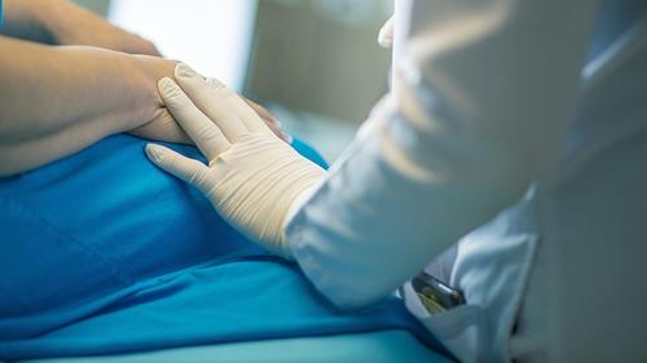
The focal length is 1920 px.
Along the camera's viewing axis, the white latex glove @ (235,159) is 151 centimeters out.
